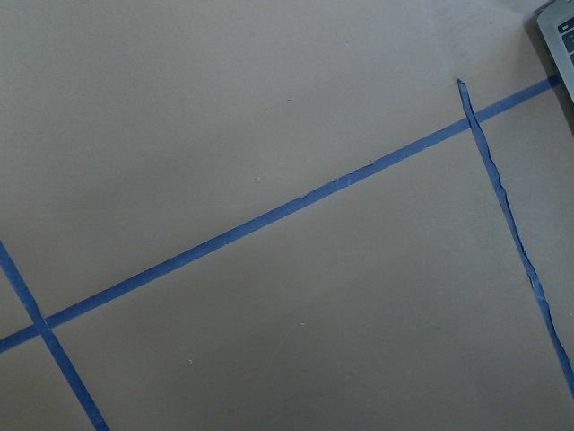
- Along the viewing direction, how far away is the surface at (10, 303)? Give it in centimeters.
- 33.3 cm
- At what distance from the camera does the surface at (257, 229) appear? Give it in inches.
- 13.9 in
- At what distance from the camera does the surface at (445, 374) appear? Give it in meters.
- 0.386 m
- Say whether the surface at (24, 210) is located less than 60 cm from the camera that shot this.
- yes
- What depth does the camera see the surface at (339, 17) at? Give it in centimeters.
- 34.8 cm
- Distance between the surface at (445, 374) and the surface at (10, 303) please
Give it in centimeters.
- 38.0 cm
